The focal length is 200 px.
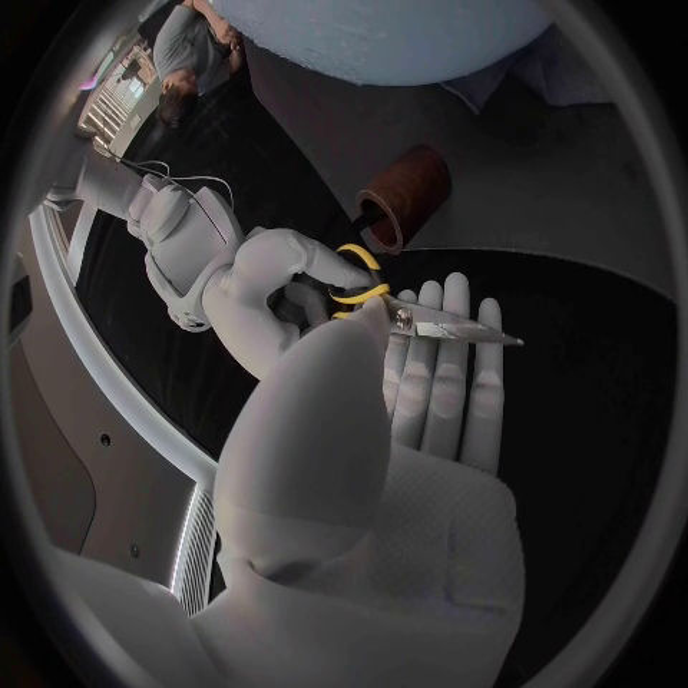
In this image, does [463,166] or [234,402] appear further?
[234,402]

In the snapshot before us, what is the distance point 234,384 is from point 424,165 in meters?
1.19

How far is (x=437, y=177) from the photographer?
18.3 centimetres

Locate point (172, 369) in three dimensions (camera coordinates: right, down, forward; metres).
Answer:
(-0.995, 0.113, 0.854)

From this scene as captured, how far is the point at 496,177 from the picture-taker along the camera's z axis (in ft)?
0.43

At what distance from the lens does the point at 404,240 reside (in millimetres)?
200

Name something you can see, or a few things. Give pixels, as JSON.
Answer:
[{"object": "blades", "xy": [459, 331]}]

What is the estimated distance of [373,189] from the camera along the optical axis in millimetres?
183

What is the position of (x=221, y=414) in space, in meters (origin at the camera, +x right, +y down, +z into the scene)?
(-0.778, 0.354, 1.044)

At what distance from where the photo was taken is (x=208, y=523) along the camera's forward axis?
2.909 feet

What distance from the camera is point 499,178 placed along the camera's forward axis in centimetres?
12.9

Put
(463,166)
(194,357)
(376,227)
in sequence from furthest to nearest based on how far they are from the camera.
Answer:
(194,357), (376,227), (463,166)

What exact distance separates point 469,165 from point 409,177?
7.0 centimetres

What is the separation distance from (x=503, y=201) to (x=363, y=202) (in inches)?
6.34

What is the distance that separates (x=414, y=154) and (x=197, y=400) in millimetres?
1334

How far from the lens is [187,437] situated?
98.6 centimetres

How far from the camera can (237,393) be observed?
1.05 metres

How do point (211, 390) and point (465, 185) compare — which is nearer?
point (465, 185)
